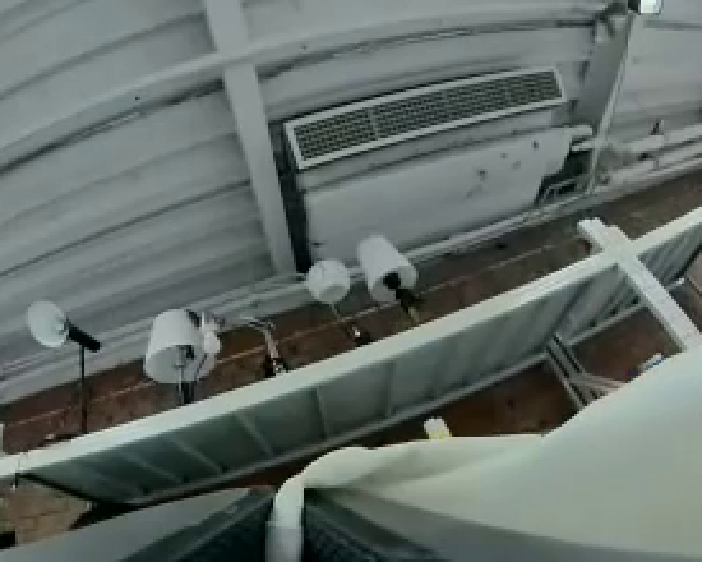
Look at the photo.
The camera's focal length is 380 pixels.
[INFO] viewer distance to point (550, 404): 1.45m
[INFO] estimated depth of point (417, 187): 1.59m
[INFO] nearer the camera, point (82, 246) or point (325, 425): point (325, 425)
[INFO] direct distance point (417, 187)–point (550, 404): 1.02m
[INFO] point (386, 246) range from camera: 1.22m
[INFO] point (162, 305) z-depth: 1.90m
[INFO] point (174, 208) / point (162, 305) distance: 0.63m
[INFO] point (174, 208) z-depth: 1.54m
